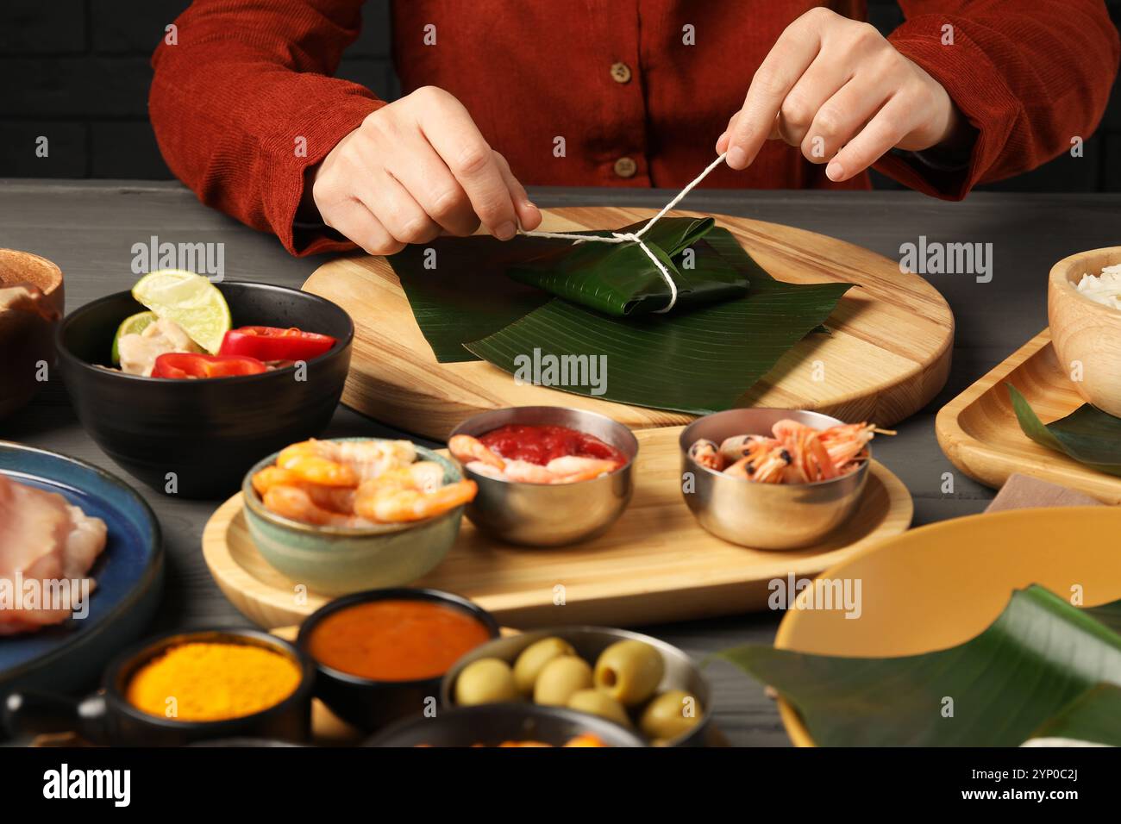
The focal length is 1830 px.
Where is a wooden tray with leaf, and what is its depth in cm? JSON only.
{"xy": [806, 369], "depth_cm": 101.2}
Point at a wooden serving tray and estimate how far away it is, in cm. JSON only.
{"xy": [589, 573], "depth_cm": 81.5}
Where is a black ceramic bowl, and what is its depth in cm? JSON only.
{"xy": [206, 408], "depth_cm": 85.0}
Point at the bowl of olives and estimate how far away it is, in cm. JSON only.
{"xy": [591, 681], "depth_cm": 69.3}
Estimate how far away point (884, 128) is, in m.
1.094
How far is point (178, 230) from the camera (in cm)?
124.5
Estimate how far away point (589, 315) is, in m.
1.078
